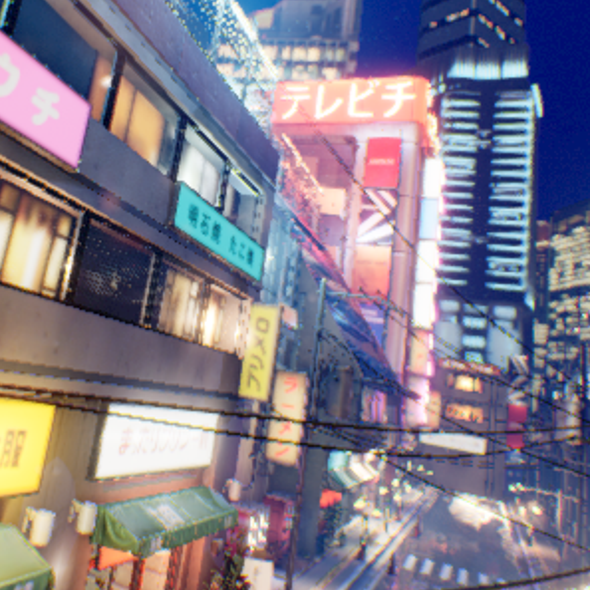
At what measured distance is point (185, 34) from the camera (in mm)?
12296

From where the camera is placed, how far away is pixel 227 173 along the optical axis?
15.6m

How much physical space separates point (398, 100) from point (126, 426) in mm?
46651

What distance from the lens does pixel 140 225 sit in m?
11.4

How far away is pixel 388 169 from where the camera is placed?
51630 mm

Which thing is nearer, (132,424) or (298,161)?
(132,424)

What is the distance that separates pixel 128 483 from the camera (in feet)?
42.6

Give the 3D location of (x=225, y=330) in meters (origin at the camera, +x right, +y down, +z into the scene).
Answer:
(-2.04, 0.89, 17.82)

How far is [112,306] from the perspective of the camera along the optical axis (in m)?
12.0

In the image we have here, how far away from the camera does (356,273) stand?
50836mm

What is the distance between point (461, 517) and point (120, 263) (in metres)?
44.5

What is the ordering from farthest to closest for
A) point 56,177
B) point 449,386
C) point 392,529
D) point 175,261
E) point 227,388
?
point 449,386
point 392,529
point 227,388
point 175,261
point 56,177

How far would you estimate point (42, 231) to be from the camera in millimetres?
9636

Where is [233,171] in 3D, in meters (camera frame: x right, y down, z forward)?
(-1.69, -3.31, 16.47)

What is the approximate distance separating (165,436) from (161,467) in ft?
2.12

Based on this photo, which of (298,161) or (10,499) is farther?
(298,161)

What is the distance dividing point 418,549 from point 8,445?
30054 millimetres

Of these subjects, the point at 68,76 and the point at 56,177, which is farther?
the point at 68,76

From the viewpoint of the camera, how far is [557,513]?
42.4 metres

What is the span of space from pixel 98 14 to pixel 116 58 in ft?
4.71

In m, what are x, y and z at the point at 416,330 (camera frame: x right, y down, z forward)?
(8.65, 2.26, 51.74)

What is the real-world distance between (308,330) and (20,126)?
2267 cm

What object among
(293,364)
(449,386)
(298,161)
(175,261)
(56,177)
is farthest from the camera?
(449,386)
